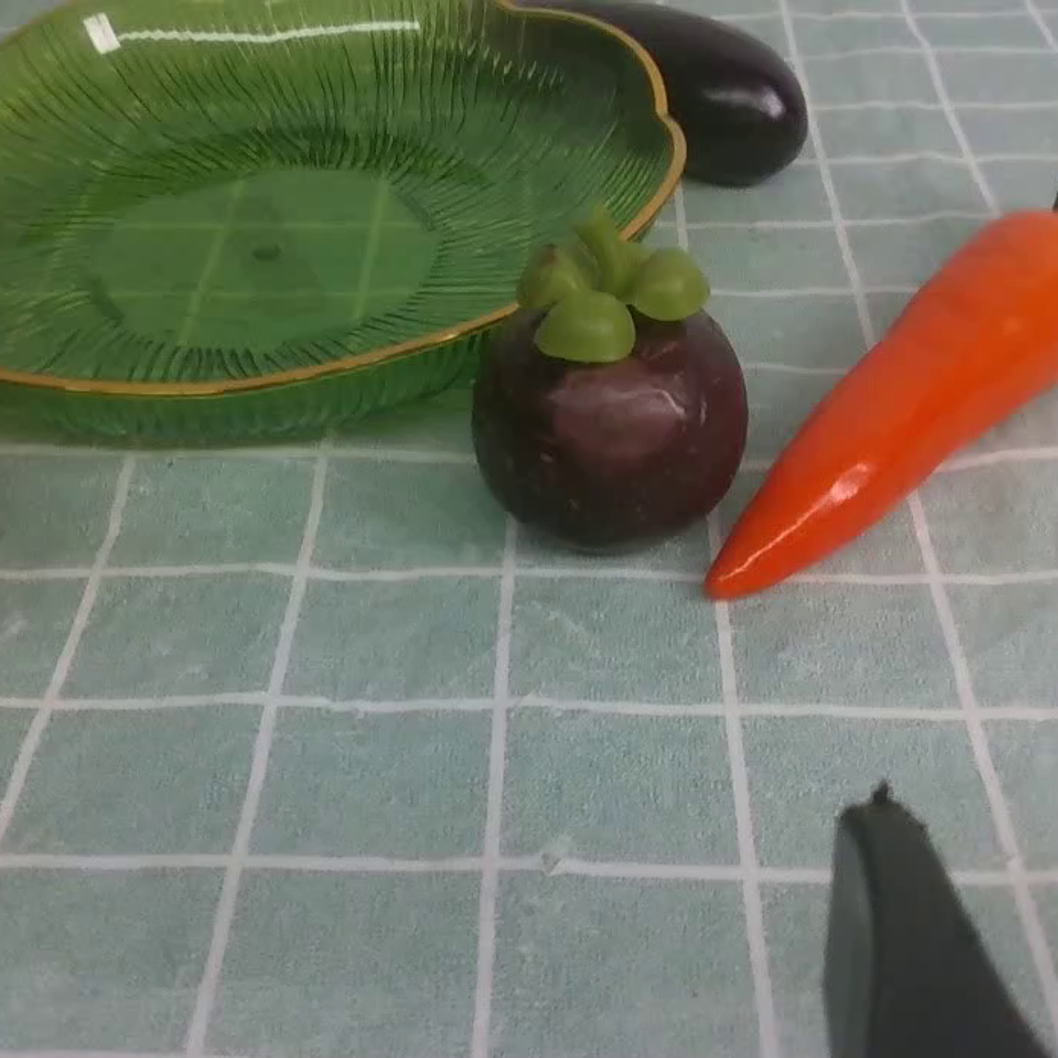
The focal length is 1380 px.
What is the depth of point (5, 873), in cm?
26.3
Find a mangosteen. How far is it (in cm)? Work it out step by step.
Location: (612, 416)
Edges: (551, 539), (684, 252)
Apparent span = √((684 - 551)² + (539 - 252)²) = 316 px
Real span ≈ 6.8 cm
Distance = focal length · real span / apparent span = 1380 · 6.8 / 316 = 29.7 cm
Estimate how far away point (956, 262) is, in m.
0.346
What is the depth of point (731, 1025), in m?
0.234
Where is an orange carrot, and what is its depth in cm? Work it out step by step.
Location: (1011, 309)
Edges: (931, 277), (1045, 391)
Apparent span = √((1045 - 931)² + (391 - 277)²) = 161 px
Real span ≈ 3.9 cm
Distance = focal length · real span / apparent span = 1380 · 3.9 / 161 = 33.4 cm
